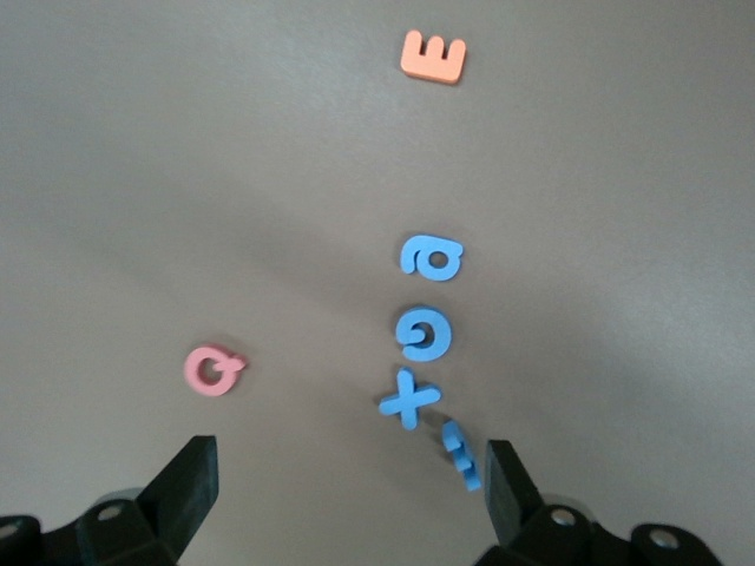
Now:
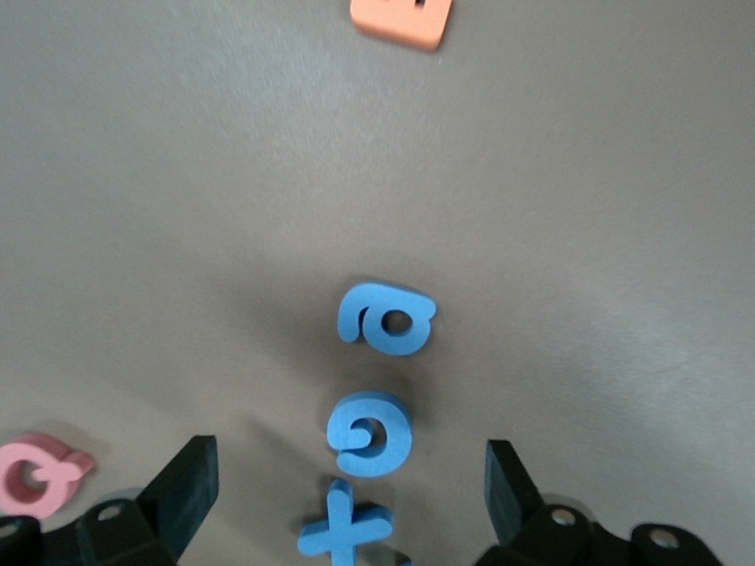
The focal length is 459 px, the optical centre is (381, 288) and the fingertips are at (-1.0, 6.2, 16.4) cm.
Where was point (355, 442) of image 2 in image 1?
[414, 339]
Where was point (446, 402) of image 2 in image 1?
[473, 312]
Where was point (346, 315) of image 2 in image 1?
[406, 256]
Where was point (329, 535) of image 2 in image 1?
[399, 401]
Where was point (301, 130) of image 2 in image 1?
[372, 140]
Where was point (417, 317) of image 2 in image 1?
[451, 255]
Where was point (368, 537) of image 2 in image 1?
[425, 401]
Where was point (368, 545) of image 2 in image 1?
[425, 408]
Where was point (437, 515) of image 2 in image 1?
[470, 389]
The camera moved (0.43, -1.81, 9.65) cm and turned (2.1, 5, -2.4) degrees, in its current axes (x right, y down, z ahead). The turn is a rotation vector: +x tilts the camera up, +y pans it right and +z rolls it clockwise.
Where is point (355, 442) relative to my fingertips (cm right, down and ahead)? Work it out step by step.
In image 1: (414, 339)
Lens distortion: small
Without the rotation = (414, 339) rotated by (-2.1, -5, 2.4) degrees = (371, 356)
Disparity in y = 356 - 442 = -86 px
Pixels from centre = 356 - 288 = 68 px
Depth = (focal length · move down - pixels from centre · move ahead) / disparity = (459 · (-1.81) - 68 · 9.65) / (-86) = (-830.79 - 656.2) / (-86) = -1486.99 / (-86) = 17.3 cm
Right of the camera = (x - centre x) · depth / focal length = (355 - 381) · 17.3 / 459 = -1.0 cm
Down from the camera = (y - centre y) · depth / focal length = (442 - 288) · 17.3 / 459 = 5.8 cm
Offset = (right, down, depth) - fingertips = (-1.0, 5.8, 17.3) - (-1.0, 6.2, 16.4) = (0.0, -0.4, 0.9) cm
Would closing now pinch that exact spot? maybe
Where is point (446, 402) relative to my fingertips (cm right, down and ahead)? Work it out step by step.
In image 1: (473, 312)
Lens distortion: small
Without the rotation = (473, 312) rotated by (-2.1, -5, 2.4) degrees = (431, 331)
Disparity in y = 331 - 402 = -71 px
Pixels from centre = 331 - 288 = 43 px
Depth = (focal length · move down - pixels from centre · move ahead) / disparity = (459 · (-1.81) - 43 · 9.65) / (-71) = (-830.79 - 414.95) / (-71) = -1245.74 / (-71) = 17.5 cm
Right of the camera = (x - centre x) · depth / focal length = (446 - 381) · 17.5 / 459 = 2.5 cm
Down from the camera = (y - centre y) · depth / focal length = (402 - 288) · 17.5 / 459 = 4.3 cm
Offset = (right, down, depth) - fingertips = (2.5, 4.3, 17.5) - (-1.0, 6.2, 16.4) = (3.5, -1.9, 1.1) cm
Would closing now pinch that exact spot? maybe
